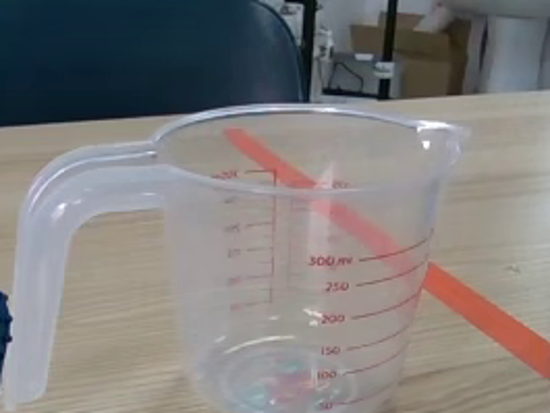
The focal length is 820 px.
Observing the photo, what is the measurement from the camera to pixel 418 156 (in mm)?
275

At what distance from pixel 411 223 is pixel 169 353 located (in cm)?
11.7

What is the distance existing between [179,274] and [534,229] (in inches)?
10.43

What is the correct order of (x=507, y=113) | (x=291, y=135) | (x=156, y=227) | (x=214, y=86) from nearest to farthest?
(x=291, y=135)
(x=156, y=227)
(x=507, y=113)
(x=214, y=86)

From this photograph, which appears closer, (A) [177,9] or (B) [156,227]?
(B) [156,227]

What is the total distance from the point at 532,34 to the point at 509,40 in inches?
2.53

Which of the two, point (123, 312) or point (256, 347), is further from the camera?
point (123, 312)

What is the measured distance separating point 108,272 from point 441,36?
2.47 meters

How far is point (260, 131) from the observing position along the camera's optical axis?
28.7 centimetres

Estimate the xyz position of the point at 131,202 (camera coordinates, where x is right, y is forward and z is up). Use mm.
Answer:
(-42, 237, 1)

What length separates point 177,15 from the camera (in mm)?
808

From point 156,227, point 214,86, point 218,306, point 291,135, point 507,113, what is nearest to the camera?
point 218,306

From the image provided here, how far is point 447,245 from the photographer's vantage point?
0.42m

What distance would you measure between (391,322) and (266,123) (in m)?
0.08

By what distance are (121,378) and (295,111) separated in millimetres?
113

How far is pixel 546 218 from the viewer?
1.537ft

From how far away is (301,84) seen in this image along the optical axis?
82.6 cm

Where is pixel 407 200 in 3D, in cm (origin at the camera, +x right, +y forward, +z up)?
(3.5, 22.4, 0.1)

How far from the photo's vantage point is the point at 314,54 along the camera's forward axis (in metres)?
2.24

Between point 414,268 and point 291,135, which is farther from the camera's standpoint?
point 291,135

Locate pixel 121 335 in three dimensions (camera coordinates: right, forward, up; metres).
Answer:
(-0.060, 0.315, -0.051)

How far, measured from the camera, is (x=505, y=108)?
72.9cm

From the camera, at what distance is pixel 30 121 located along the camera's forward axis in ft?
2.42
